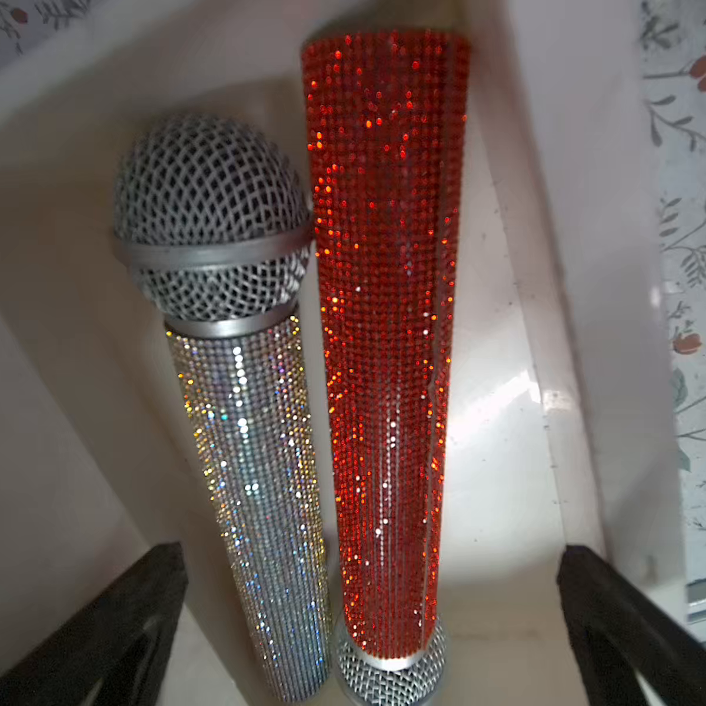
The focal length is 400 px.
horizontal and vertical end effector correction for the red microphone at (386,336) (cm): right 0 / up 5
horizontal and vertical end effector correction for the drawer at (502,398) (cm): right 5 / up 0
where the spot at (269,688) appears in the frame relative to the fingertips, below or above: below
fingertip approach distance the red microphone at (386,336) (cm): 3
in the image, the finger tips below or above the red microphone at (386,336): below
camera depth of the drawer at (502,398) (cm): 16
